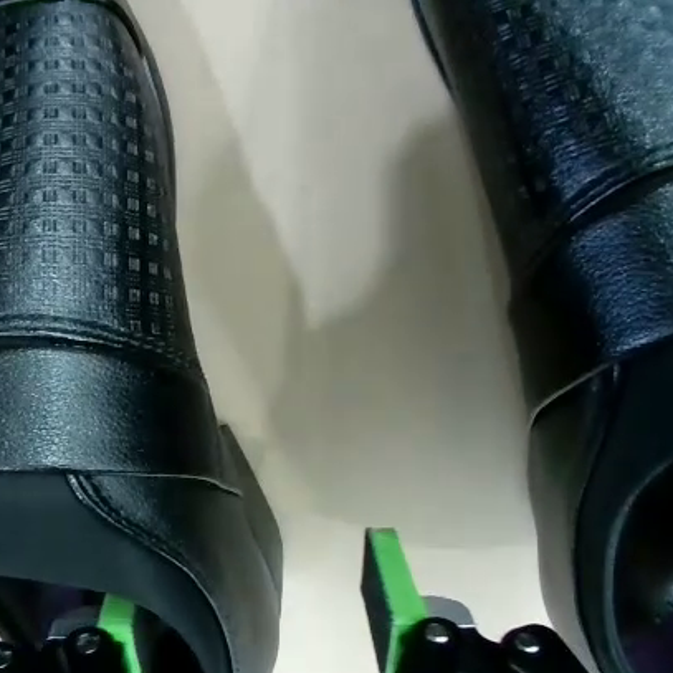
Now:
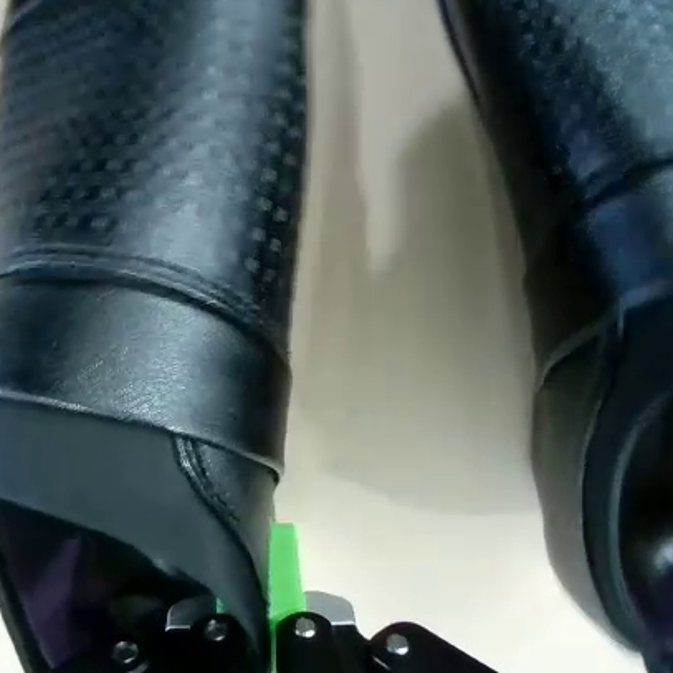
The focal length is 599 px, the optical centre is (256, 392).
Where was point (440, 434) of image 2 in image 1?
[430, 466]
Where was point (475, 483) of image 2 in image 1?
[470, 516]
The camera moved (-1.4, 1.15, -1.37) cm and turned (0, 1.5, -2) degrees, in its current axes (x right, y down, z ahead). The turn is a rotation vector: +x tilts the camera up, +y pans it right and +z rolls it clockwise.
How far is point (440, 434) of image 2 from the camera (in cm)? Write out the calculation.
Match in image 1: (430, 466)
Lens distortion: small
With the camera's turn undone = (430, 466) rotated by (0, -1.5, 2) degrees = (410, 471)
Shift in y = 471 - 434 = 37 px
Pixels from centre = 471 - 392 = 79 px
Depth = (focal length × move down - pixels from centre × move ahead) / shift = (599 × 1.15 - 79 × (-1.37)) / 37 = (688.85 - (-108.23)) / 37 = 797.08 / 37 = 21.5 cm
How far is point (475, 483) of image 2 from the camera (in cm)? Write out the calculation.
Match in image 1: (470, 516)
Lens distortion: too large to triangulate
Depth ≈ 21.4 cm
